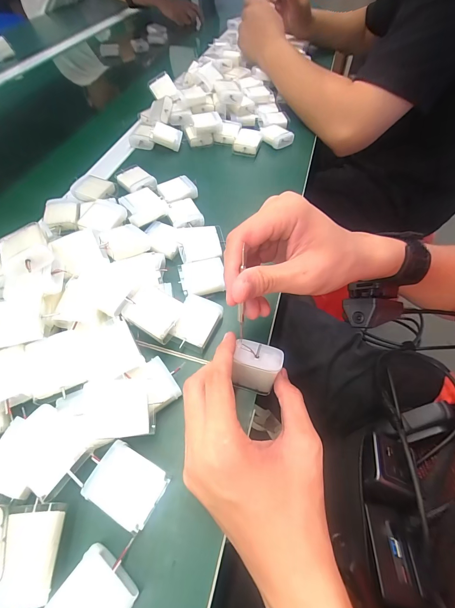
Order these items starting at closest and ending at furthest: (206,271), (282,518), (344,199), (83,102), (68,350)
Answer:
1. (282,518)
2. (68,350)
3. (206,271)
4. (344,199)
5. (83,102)

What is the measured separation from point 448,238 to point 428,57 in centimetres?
131.9

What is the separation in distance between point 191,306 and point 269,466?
157 millimetres

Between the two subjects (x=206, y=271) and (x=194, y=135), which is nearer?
(x=206, y=271)

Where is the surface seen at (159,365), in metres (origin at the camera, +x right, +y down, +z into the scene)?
(-0.062, 0.055, 0.259)

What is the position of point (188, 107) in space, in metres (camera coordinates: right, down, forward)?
(-0.071, -0.349, 0.500)

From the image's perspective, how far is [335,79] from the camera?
0.489 meters

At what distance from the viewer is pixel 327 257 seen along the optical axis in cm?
21.0

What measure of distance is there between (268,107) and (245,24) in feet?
0.739

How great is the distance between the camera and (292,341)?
0.421m

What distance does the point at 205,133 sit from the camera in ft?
1.593

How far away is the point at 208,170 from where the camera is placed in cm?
45.8

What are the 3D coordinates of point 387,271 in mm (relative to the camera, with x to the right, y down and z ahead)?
(139, -29, 255)

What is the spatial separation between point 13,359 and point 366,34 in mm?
1074

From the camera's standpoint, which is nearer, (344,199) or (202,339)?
(202,339)

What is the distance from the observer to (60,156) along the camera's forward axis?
731 mm

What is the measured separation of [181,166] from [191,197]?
0.092 meters

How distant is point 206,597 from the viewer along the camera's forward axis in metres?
0.192

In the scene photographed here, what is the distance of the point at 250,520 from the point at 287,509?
23mm

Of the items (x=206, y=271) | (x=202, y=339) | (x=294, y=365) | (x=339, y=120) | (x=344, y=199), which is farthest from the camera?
(x=344, y=199)

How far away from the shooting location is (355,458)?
351 mm

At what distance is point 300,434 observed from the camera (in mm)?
201

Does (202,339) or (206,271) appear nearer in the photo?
(202,339)
